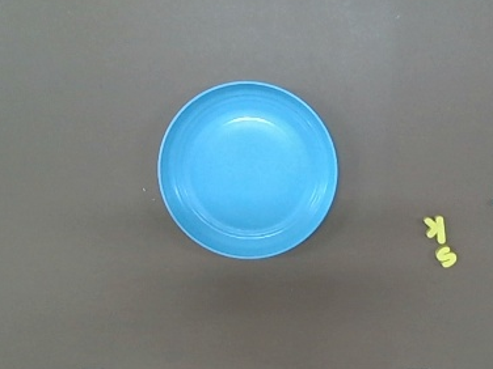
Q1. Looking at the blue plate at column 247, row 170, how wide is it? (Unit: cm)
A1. 19.8 cm

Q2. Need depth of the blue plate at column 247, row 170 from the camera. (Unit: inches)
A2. 22.9 in

